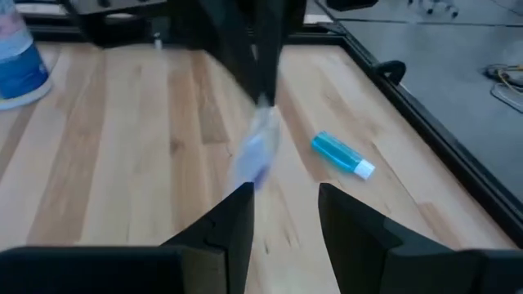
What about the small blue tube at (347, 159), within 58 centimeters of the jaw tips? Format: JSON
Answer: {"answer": true}
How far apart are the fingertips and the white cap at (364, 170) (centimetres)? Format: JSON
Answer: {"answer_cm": 27.7}
